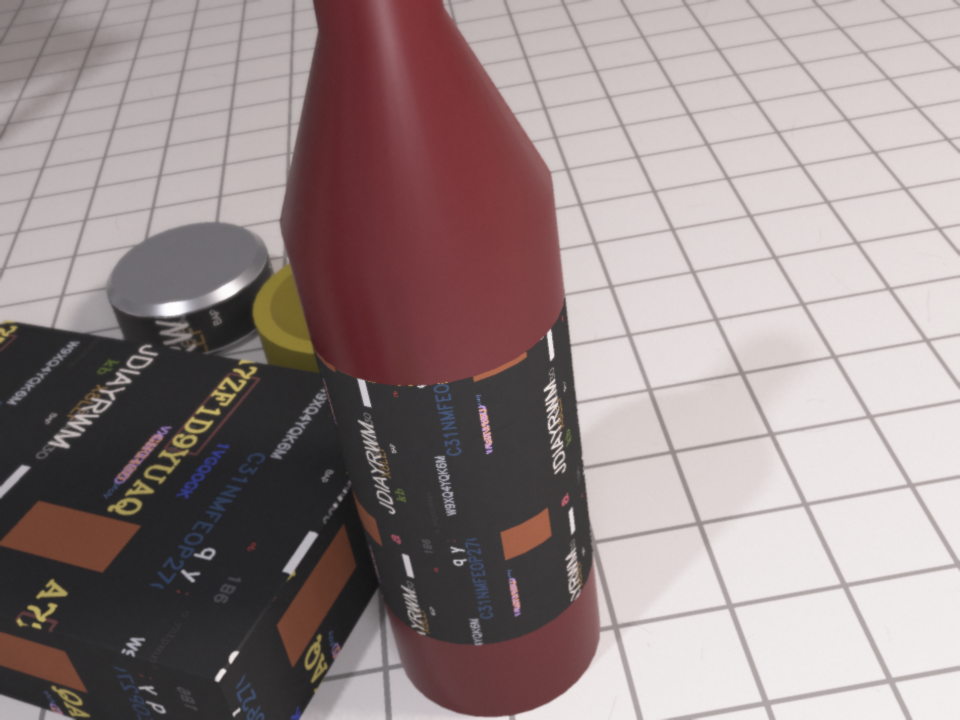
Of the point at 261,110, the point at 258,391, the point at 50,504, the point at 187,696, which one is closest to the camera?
the point at 187,696

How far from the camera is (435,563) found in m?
0.358

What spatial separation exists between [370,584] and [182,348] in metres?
0.198

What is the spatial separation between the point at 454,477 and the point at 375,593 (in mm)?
140

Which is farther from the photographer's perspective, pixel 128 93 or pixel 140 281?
pixel 128 93

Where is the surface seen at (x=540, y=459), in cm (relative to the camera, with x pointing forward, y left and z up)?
(34.3, -1.8, -2.9)

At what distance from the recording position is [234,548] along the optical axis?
40.5 cm

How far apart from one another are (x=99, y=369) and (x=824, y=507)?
30.8 centimetres

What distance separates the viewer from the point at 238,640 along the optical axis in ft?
1.223

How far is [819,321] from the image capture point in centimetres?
55.3

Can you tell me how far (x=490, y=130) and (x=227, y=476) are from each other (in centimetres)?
20.0

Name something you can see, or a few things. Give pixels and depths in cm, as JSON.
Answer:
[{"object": "can", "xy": [190, 287], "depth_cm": 58.5}]

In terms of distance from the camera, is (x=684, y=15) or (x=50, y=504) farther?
(x=684, y=15)

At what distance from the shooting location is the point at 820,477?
47.3 cm

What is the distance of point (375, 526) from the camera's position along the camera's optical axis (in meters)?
0.364

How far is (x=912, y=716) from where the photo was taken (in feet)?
1.256

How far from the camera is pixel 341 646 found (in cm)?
43.5

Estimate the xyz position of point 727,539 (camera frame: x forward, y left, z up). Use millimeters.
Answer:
(454, -96, -70)
